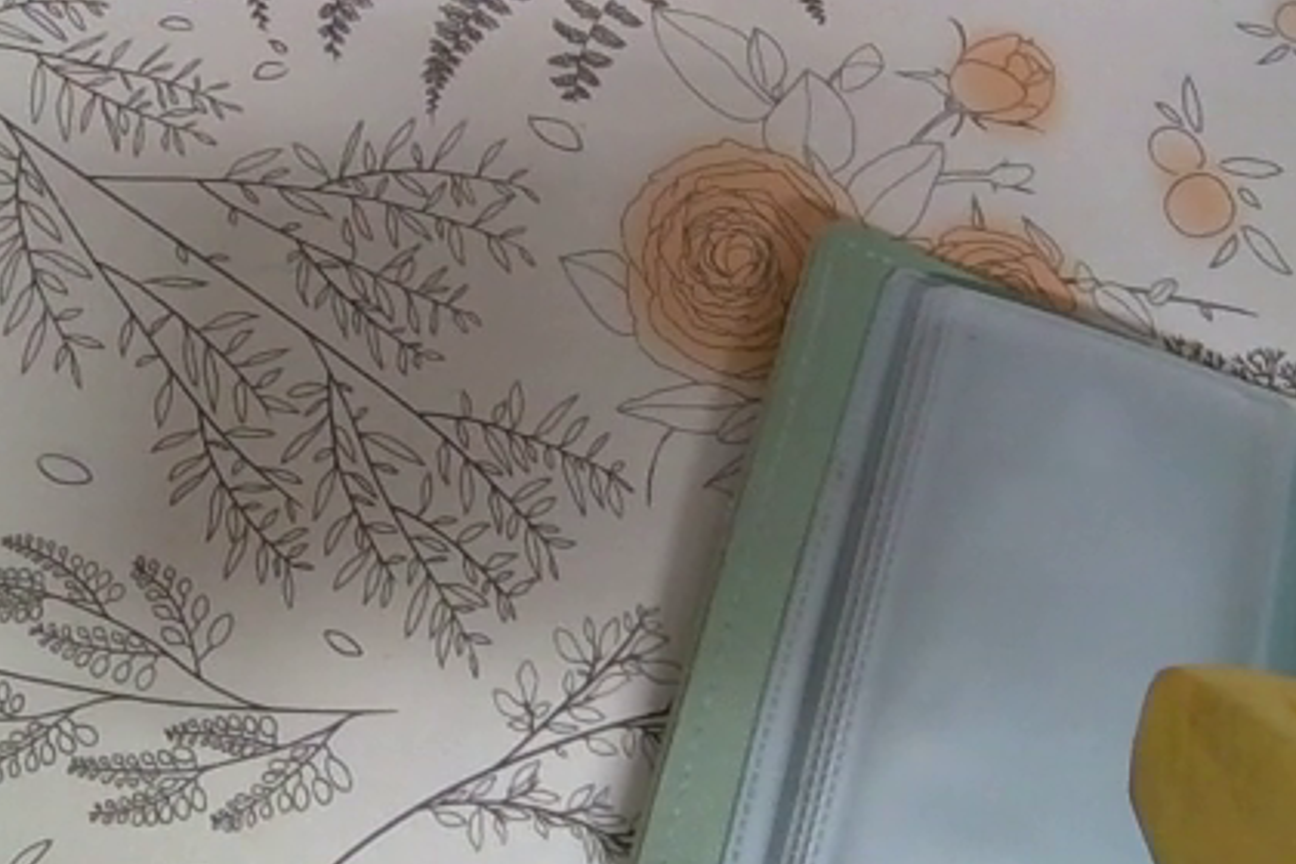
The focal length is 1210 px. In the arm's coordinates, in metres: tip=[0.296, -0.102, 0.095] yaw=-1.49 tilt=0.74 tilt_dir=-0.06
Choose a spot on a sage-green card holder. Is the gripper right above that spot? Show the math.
Sage-green card holder: pixel (1010, 510)
Spot straight below the gripper: (471, 689)
Offset right in the picture ≈ 0.079 m
Offset up in the picture ≈ 0.024 m
Picture right, in the arm's axes = (cos(yaw), sin(yaw)) = (cos(-1.49), sin(-1.49)) = (0.081, -0.997)
Picture up, in the arm's axes = (-sin(yaw), cos(yaw)) = (0.997, 0.081)
Move = offset right × picture right + offset up × picture up = 0.079 × (0.081, -0.997) + 0.024 × (0.997, 0.081) = (0.030, -0.077) m
New position = tip + move = (0.296, -0.102) + (0.030, -0.077) = (0.326, -0.179) m
Distance to move = √(0.030² + (-0.077)²) = 0.083 m
Lined up (within 0.02 m)? 0.083 ≥ 0.02, so no
